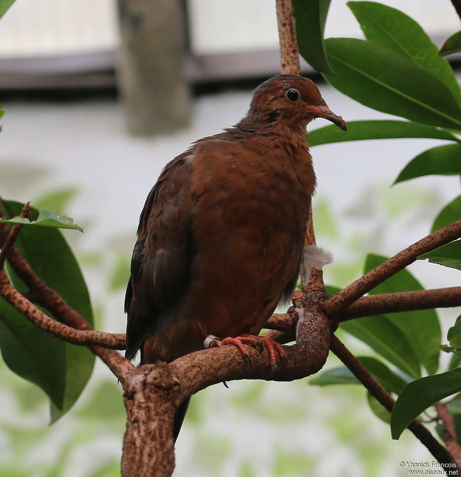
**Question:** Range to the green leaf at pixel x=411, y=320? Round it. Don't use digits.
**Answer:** seventy centimetres

